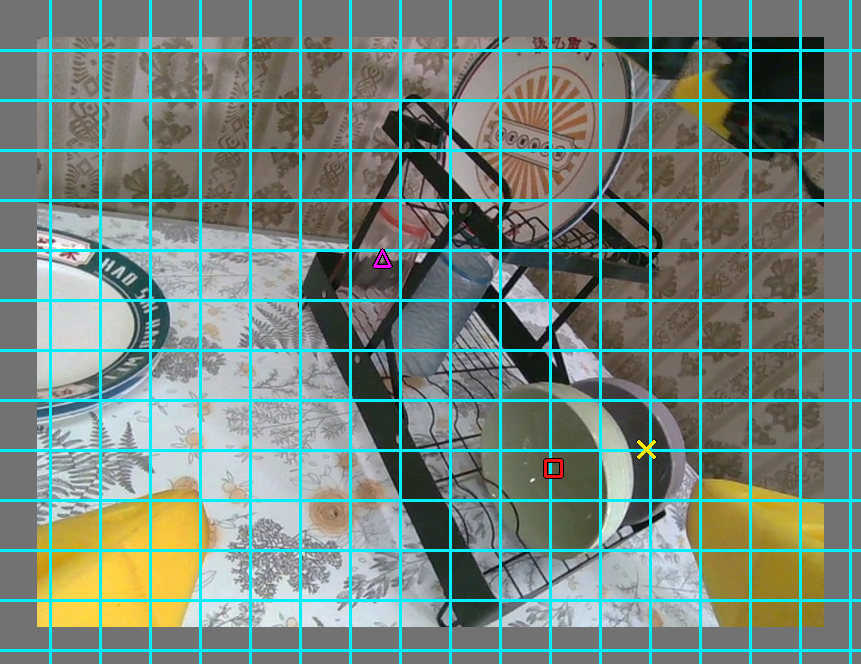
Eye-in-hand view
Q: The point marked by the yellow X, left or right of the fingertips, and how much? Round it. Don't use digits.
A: twenty centimetres to the right
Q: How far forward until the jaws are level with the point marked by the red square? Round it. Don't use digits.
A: twenty-nine centimetres
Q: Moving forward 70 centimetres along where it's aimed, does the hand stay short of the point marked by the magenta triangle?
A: no
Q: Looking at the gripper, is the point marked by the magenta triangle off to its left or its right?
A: left
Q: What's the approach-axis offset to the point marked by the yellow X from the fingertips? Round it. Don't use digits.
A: twenty-nine centimetres
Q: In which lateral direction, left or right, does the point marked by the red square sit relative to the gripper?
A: right
